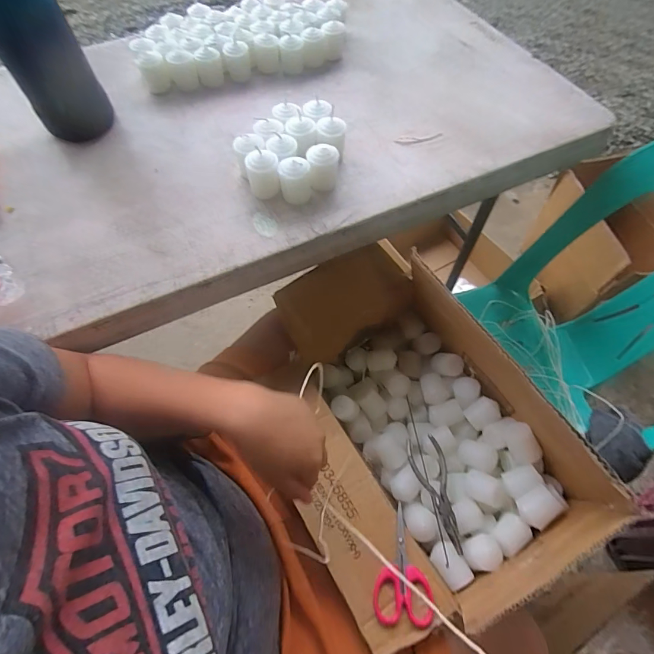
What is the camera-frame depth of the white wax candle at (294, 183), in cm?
44.9
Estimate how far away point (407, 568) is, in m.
0.423
